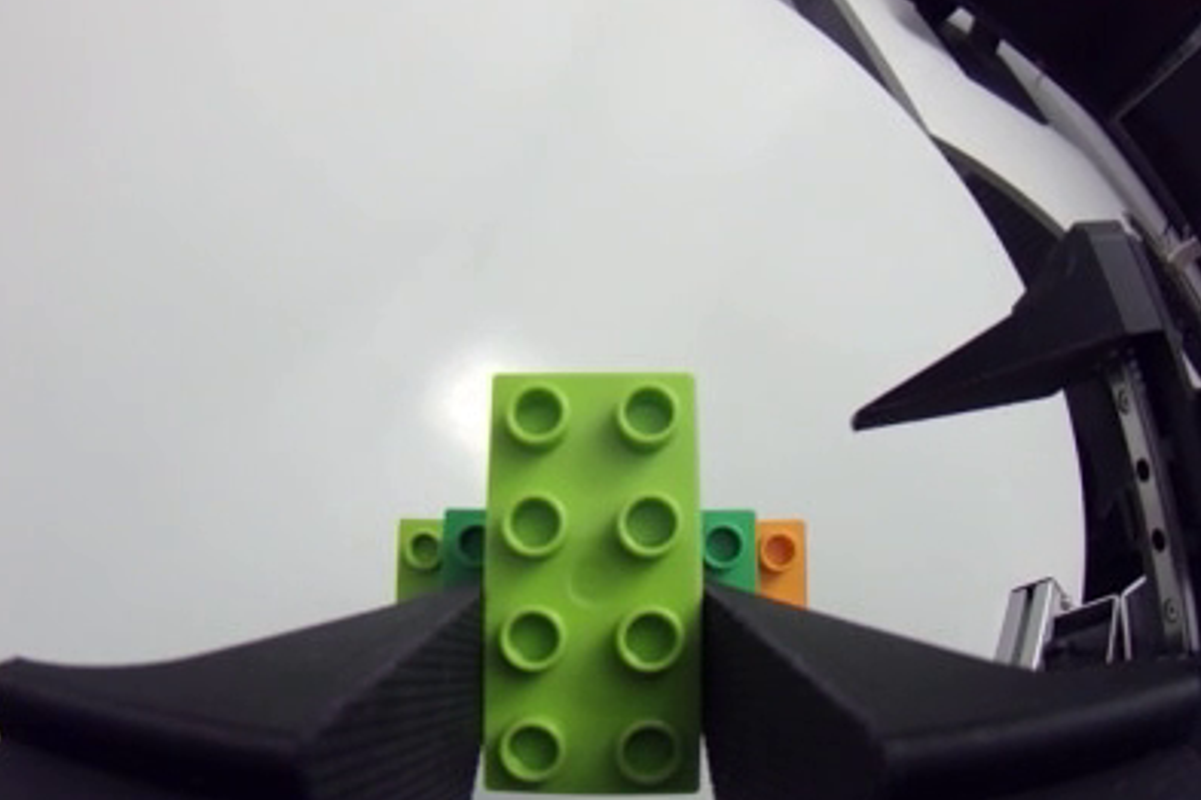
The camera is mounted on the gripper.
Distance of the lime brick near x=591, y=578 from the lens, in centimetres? 9.4 centimetres
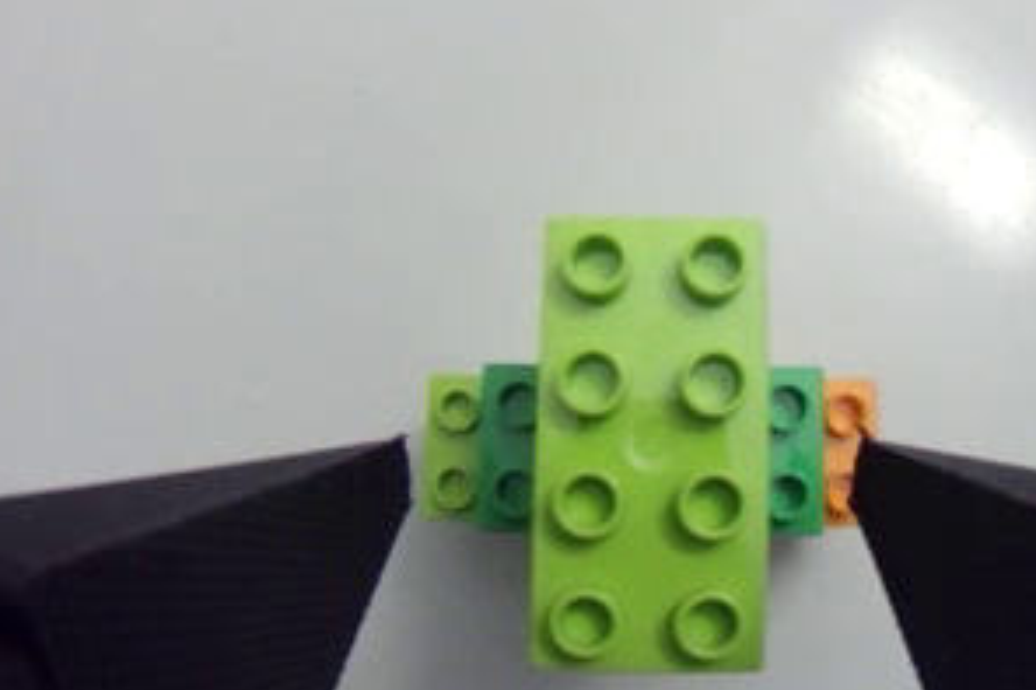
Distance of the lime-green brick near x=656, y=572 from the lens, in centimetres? 9.6 centimetres
